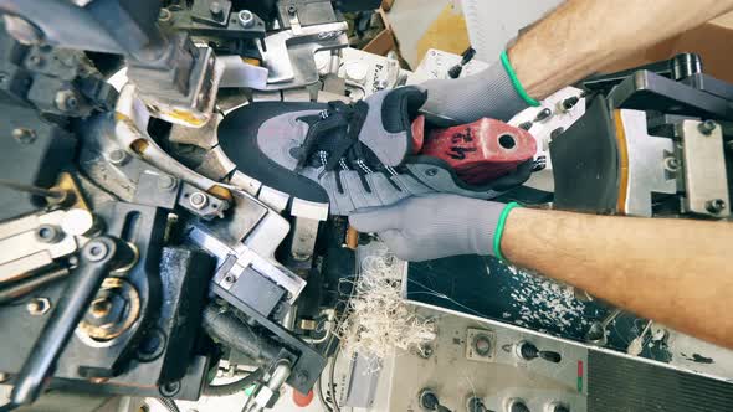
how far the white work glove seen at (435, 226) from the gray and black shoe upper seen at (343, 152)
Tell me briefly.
About 12.4 cm.
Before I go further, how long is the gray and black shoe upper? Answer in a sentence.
It's about 33.4 cm long.
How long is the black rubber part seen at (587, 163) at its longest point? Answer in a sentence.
I'd say 10.4 cm.
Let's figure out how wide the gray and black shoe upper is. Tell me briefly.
roughly 11.8 cm
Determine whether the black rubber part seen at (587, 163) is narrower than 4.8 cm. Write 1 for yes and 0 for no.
0
